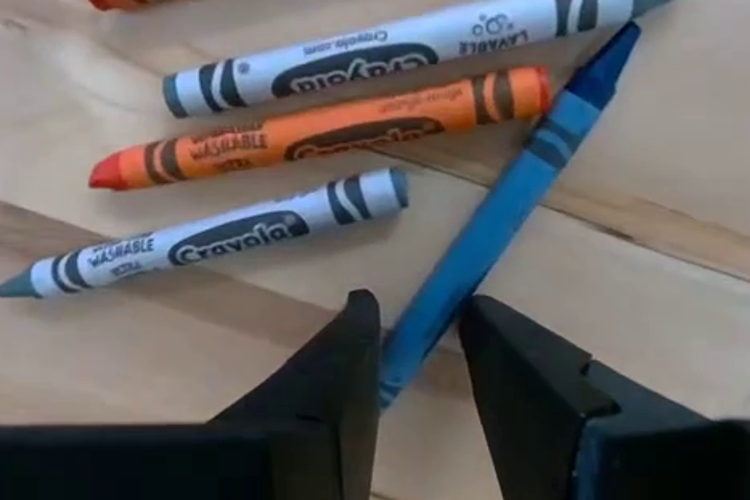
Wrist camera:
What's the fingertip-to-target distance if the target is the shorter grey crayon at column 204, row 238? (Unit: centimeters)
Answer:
4.9 cm
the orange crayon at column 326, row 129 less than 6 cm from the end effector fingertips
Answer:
yes
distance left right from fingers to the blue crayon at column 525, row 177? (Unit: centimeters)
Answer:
1.6 cm to the right
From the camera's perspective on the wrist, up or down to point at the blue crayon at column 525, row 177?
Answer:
up
